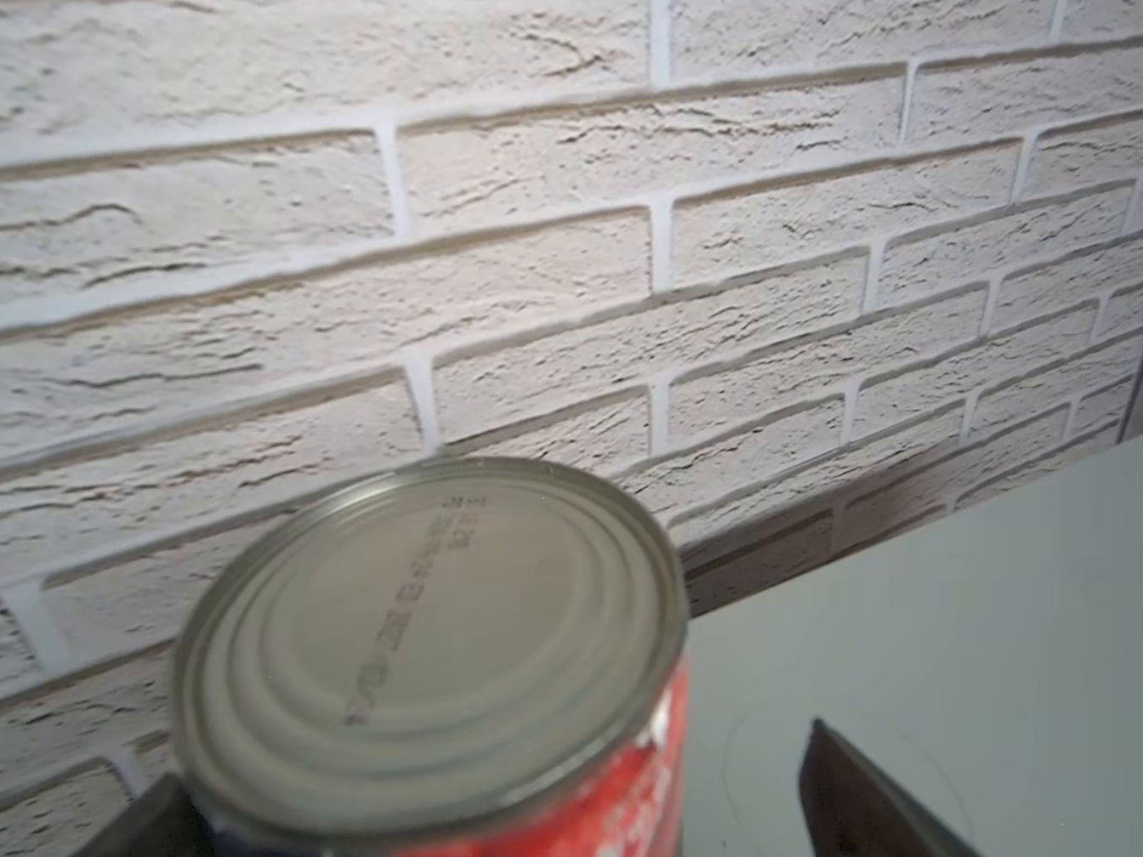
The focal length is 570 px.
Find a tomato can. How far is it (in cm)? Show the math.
Position in the image: (430, 674)
Edge pixels: (173, 689), (687, 689)
Size in the image = 687 - 173 = 514 px
Real size ≈ 6.4 cm
Depth = focal length × real size / size in the image = 570 × 6.4 / 514 = 7.1 cm
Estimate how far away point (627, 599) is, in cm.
7.9
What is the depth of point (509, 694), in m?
0.068
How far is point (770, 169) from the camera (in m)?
0.318
